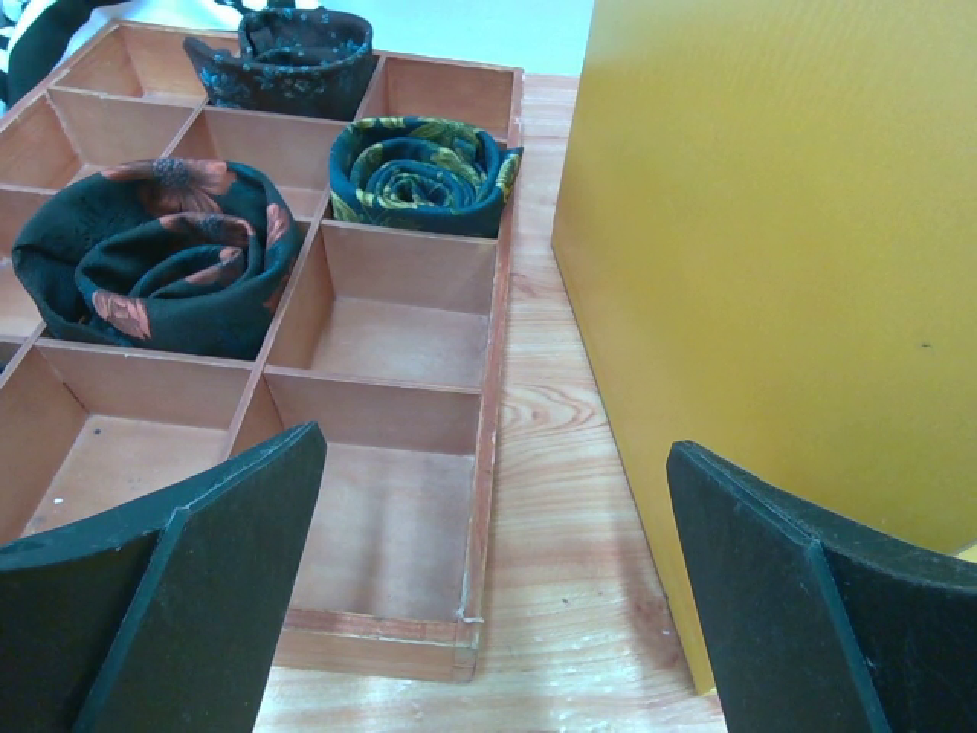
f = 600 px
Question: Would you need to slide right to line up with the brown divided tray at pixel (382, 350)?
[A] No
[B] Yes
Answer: A

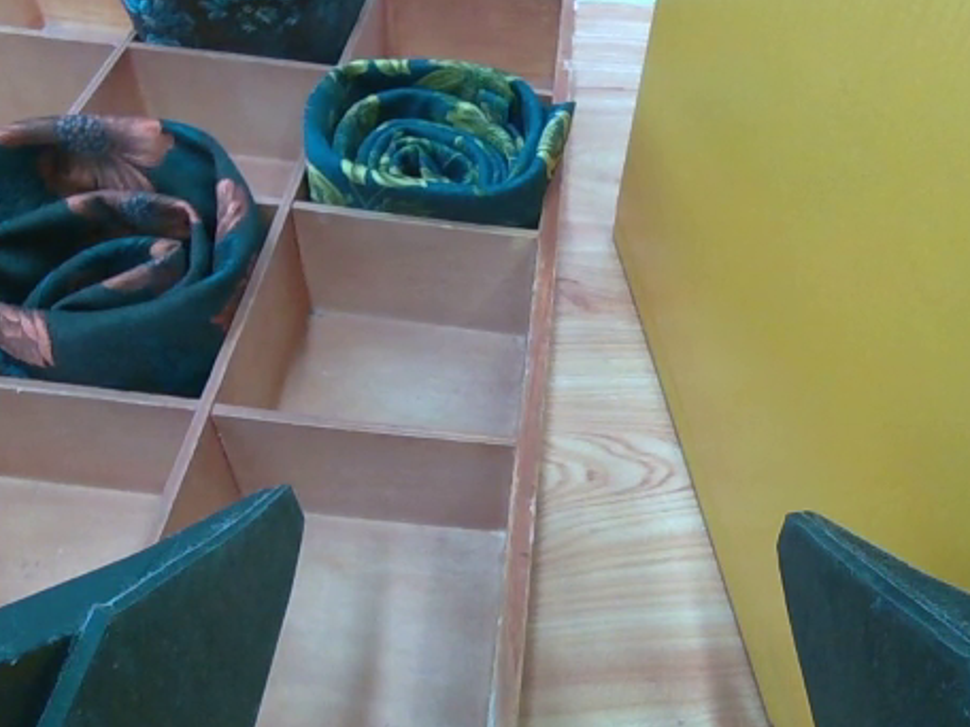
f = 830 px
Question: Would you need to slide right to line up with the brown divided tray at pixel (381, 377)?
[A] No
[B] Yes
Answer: A

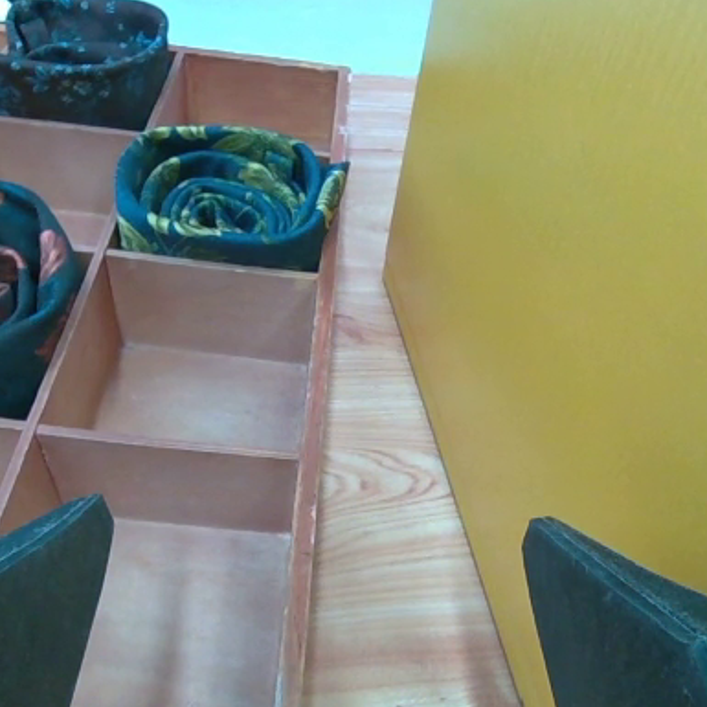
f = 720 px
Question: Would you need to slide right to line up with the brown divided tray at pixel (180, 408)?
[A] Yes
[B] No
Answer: B

